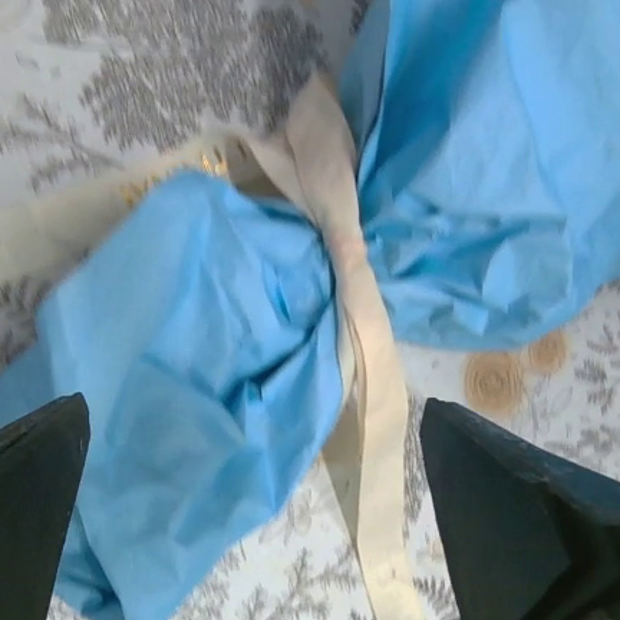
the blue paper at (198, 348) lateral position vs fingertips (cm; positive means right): -2.0
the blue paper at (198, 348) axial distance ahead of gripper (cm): 5.0
